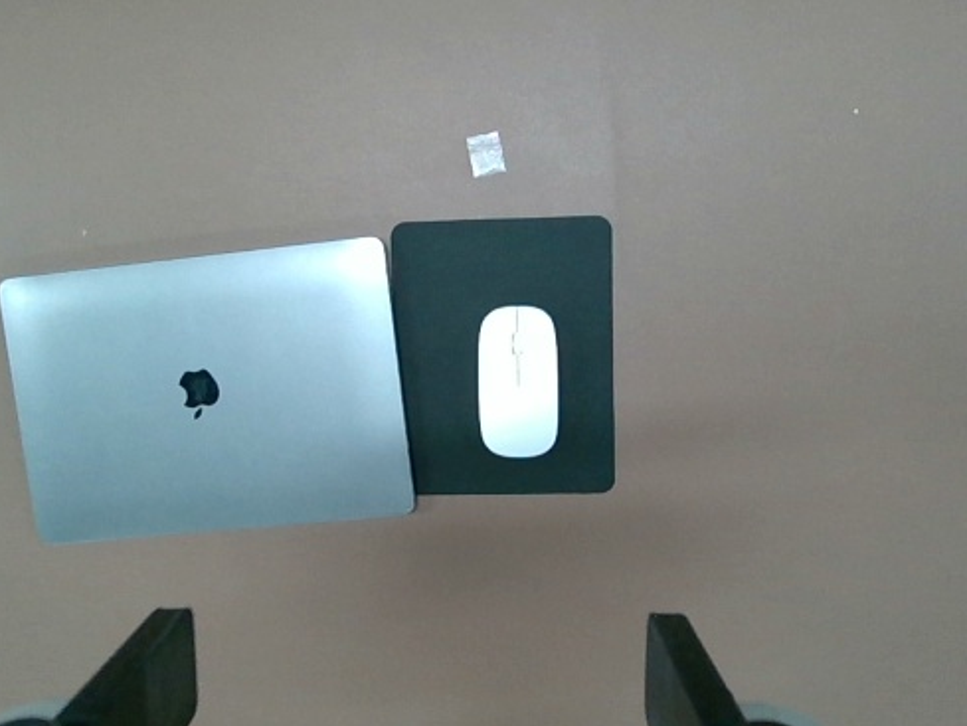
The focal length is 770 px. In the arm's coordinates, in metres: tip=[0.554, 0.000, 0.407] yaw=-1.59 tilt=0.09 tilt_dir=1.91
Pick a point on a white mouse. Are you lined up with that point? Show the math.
White mouse: pixel (515, 333)
Where the gripper would land: (502, 360)
Offset right in the image ≈ 0.010 m
Offset up in the image ≈ 0.019 m
Image right, in the arm's axes = (cos(yaw), sin(yaw)) = (cos(-1.59), sin(-1.59)) = (-0.019, -1.000)
Image up, in the arm's axes = (-sin(yaw), cos(yaw)) = (1.000, -0.019)
Move = offset right · image right + offset up · image up = 0.010 · (-0.019, -1.000) + 0.019 · (1.000, -0.019) = (0.019, -0.010) m
Goal = tip + move = (0.554, 0.000) + (0.019, -0.010) = (0.573, -0.010) m
Length of the move = √(0.019² + (-0.010)²) = 0.021 m
Lined up (within 0.02 m)? 0.021 ≥ 0.02, so no
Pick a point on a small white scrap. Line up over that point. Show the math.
Small white scrap: pixel (485, 145)
Where the gripper would land: (502, 360)
Offset right in the image ≈ -0.010 m
Offset up in the image ≈ 0.156 m
Image right, in the arm's axes = (cos(yaw), sin(yaw)) = (cos(-1.59), sin(-1.59)) = (-0.019, -1.000)
Image up, in the arm's axes = (-sin(yaw), cos(yaw)) = (1.000, -0.019)
Move = offset right · image right + offset up · image up = -0.010 · (-0.019, -1.000) + 0.156 · (1.000, -0.019) = (0.156, 0.007) m
Goal = tip + move = (0.554, 0.000) + (0.156, 0.007) = (0.710, 0.007) m
Length of the move = √(0.156² + 0.007²) = 0.156 m
Lined up before moving (within 0.02 m)? 0.156 ≥ 0.02, so no
